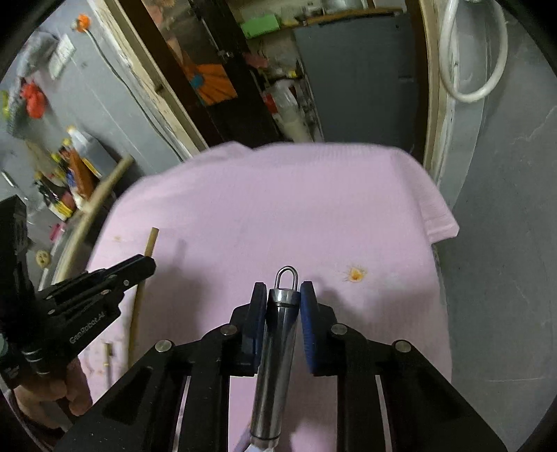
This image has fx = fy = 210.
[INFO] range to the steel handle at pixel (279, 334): 4 inches.
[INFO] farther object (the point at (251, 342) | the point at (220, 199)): The point at (220, 199).
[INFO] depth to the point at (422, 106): 18 inches.
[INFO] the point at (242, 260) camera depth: 7 inches.
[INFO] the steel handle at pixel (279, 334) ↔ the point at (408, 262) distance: 4 inches.
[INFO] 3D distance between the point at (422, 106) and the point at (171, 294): 29 inches.
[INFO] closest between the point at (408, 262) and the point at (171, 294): The point at (408, 262).
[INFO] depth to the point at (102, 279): 5 inches.
